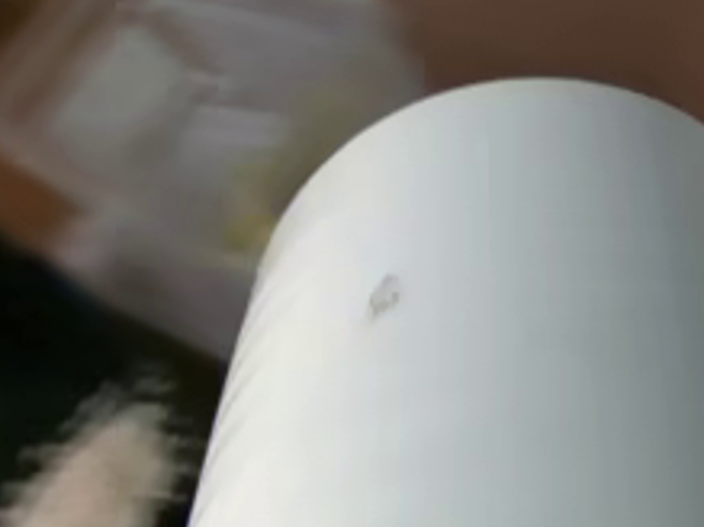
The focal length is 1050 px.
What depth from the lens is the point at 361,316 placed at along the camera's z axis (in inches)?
3.44

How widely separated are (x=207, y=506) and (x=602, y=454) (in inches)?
1.38

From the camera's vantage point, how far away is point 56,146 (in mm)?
622

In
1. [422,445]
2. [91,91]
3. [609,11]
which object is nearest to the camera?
[422,445]

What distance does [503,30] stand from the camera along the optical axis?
0.576 metres

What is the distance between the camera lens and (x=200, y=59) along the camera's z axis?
24.98 inches

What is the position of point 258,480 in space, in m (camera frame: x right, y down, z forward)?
(-0.007, 0.017, 0.084)

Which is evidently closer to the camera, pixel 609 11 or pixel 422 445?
pixel 422 445

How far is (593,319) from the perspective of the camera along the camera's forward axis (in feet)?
0.265

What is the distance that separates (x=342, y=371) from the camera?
0.085 m

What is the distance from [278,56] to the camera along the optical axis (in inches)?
22.95

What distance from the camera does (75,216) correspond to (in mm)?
739

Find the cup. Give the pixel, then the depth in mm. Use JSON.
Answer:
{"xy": [528, 461], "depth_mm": 73}

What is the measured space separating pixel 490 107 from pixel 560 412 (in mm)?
36

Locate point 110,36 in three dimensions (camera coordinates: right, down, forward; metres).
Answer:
(-0.141, -0.135, 0.667)

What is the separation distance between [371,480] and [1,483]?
1.790 feet
